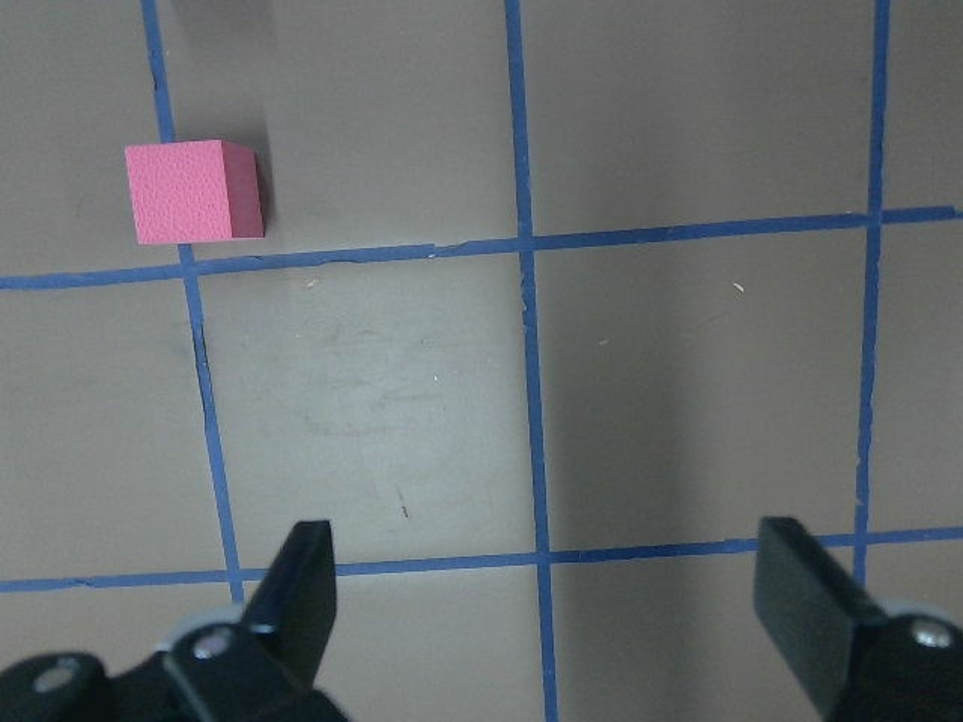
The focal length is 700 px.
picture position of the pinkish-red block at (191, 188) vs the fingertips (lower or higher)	higher
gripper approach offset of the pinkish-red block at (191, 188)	29.1 cm
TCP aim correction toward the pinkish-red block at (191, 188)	left by 20.3 cm and up by 8.4 cm
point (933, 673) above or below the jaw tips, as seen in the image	below
